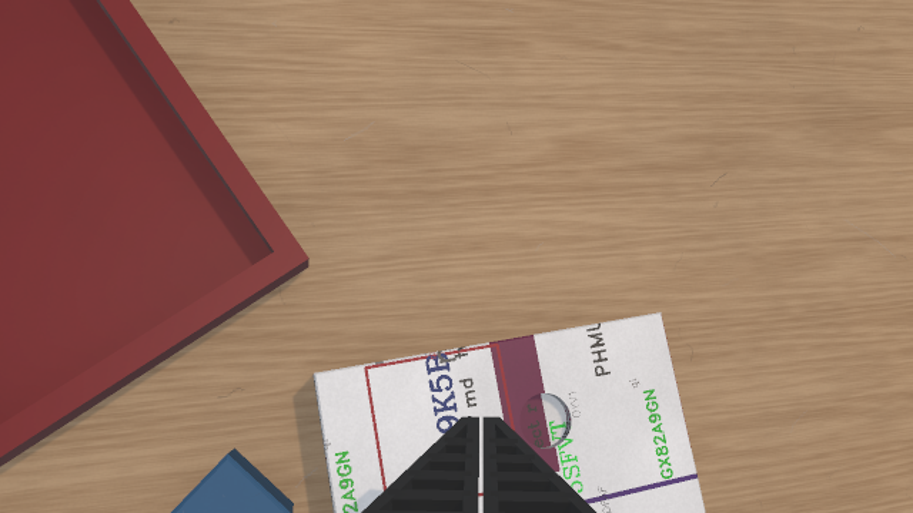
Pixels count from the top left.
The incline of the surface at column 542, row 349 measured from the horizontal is 0 deg.
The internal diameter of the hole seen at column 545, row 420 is 1.5 cm.
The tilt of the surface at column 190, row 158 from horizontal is 0 deg.
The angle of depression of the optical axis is 74 deg.
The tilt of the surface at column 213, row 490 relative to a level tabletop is 0 deg.
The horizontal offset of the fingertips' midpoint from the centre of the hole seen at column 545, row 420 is 2.9 cm.
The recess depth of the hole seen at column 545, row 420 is 0.4 cm.
